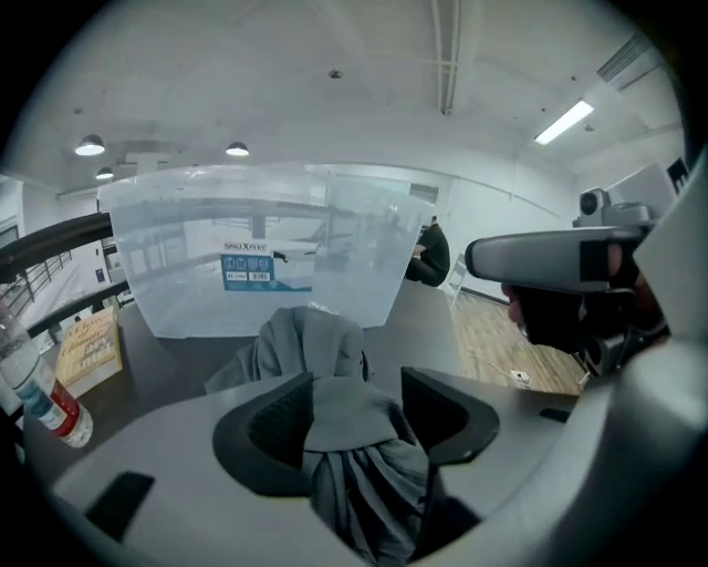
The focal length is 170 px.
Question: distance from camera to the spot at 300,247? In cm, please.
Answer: approximately 24.4 cm

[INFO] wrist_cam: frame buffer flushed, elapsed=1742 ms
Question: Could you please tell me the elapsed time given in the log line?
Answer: 1742 ms

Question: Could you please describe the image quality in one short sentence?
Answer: The image has strong fisheye distortion with dark corners and looks slightly soft.

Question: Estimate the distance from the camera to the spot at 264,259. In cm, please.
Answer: approximately 22.9 cm

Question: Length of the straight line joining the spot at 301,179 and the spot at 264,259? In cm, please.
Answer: approximately 12.6 cm

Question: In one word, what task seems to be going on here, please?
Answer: Tidying

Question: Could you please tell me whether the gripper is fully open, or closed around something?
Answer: Closed around something

